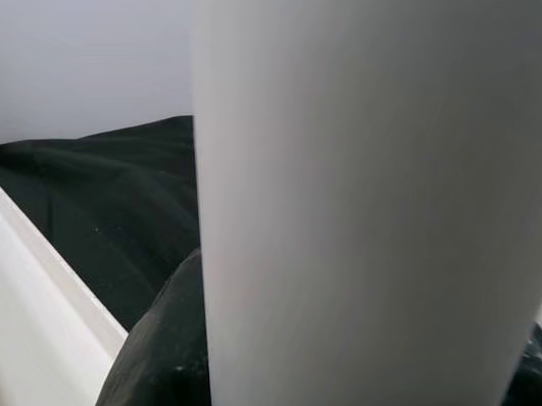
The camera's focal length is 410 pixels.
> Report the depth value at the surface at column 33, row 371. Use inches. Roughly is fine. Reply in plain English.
The range from the camera to the surface at column 33, row 371 is 7 inches.
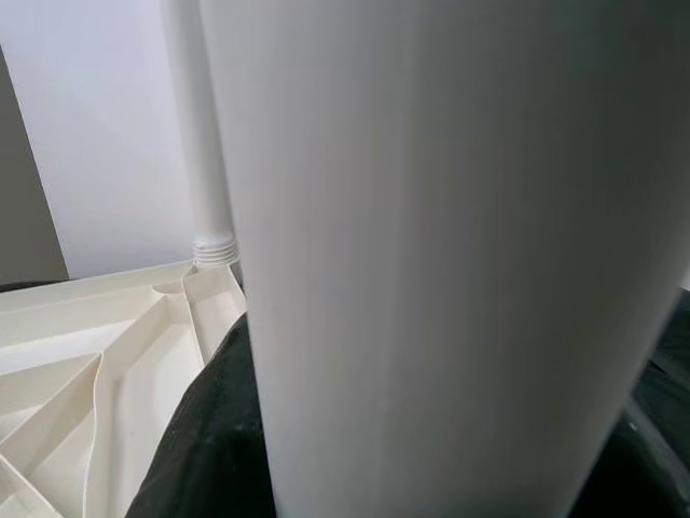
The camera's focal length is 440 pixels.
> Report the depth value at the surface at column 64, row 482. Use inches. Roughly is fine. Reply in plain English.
The range from the camera to the surface at column 64, row 482 is 11 inches.
